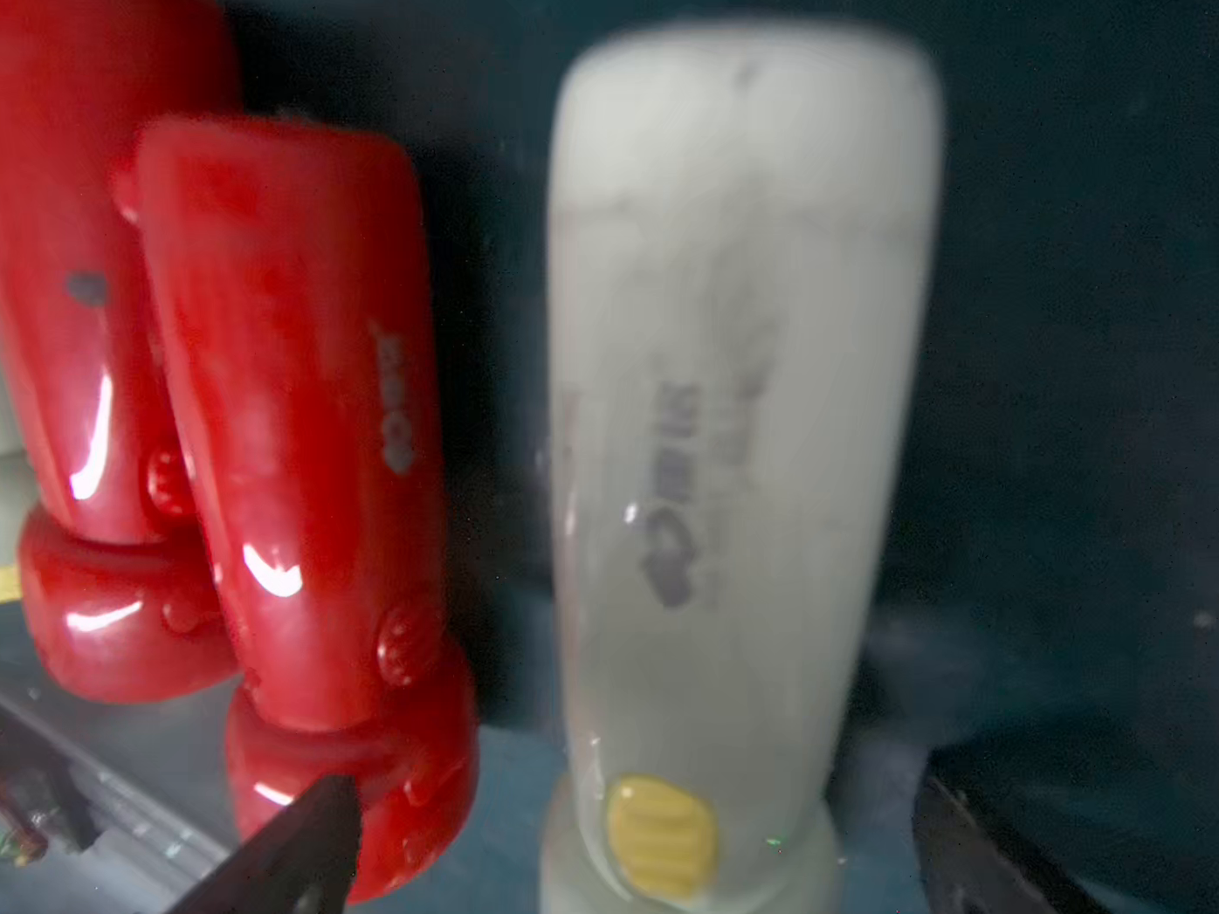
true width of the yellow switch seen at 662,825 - 1.5 centimeters
